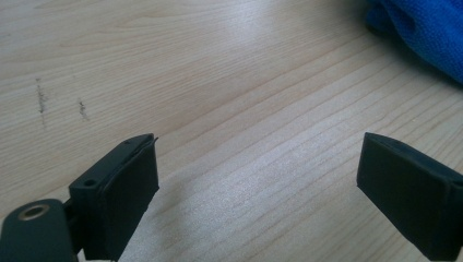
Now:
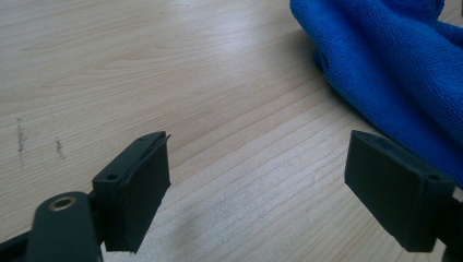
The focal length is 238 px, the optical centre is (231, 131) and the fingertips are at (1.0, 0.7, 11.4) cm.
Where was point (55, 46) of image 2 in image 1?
[70, 3]
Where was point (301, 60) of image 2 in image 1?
[345, 17]
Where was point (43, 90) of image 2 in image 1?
[61, 49]
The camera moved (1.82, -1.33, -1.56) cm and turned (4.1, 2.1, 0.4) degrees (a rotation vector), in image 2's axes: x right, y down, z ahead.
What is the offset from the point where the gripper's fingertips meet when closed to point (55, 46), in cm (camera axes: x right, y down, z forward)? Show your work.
Same point in image 1: (70, 3)
Lens distortion: small
Without the rotation = (70, 3) rotated by (-4.1, -2.1, -0.4) degrees = (62, 22)
Parallax in y = 22 - 46 = -24 px
Pixels from centre = 22 - 131 = -109 px
Depth = (focal length * move down - pixels from centre * move ahead) / parallax = (238 * (-1.33) - (-109) * (-1.56)) / (-24) = (-316.54 - 170.04) / (-24) = -486.58 / (-24) = 20.3 cm
Right of the camera ~ -15.3 cm
Down from the camera ~ -7.3 cm
Offset = (right, down, depth) - fingertips = (-15.3, -7.3, 20.3) - (1.0, 0.7, 11.4) = (-16.3, -8.0, 8.9) cm
Between the fingers? no
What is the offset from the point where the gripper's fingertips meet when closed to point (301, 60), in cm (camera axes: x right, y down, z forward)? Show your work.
Same point in image 1: (345, 17)
Lens distortion: small
Without the rotation = (345, 17) rotated by (-4.1, -2.1, -0.4) degrees = (330, 38)
Parallax in x = 330 - 301 = 29 px
Pixels from centre = 330 - 231 = 99 px
Depth = (focal length * move right - pixels from centre * move ahead) / parallax = (238 * 1.82 - 99 * (-1.56)) / 29 = (433.16 - (-154.44)) / 29 = 587.6 / 29 = 20.3 cm
Right of the camera = (x - centre x) * depth / focal length = (301 - 231) * 20.3 / 238 = 6.0 cm
Down from the camera = (y - centre y) * depth / focal length = (60 - 131) * 20.3 / 238 = -6.1 cm
Offset = (right, down, depth) - fingertips = (6.0, -6.1, 20.3) - (1.0, 0.7, 11.4) = (5.0, -6.8, 8.9) cm
Between the fingers? no
